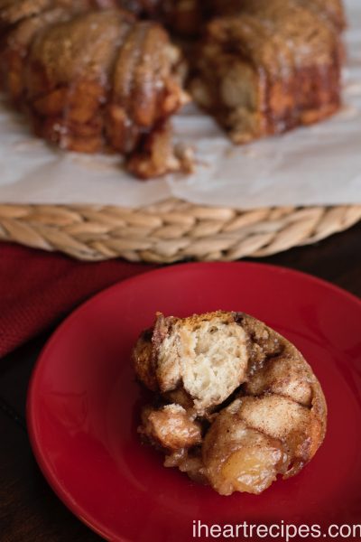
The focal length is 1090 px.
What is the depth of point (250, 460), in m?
0.500
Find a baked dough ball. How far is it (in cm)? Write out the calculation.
Location: (228, 399)
Endpoints: (143, 332), (306, 462)
Apparent span = √((306 − 143)² + (462 − 332)²) = 208 px
True span ≈ 10.0 cm
Depth = focal length × true span ÷ apparent span = 1090 × 10.0 ÷ 208 = 52.4 cm
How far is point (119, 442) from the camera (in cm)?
54.2
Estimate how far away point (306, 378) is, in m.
0.531
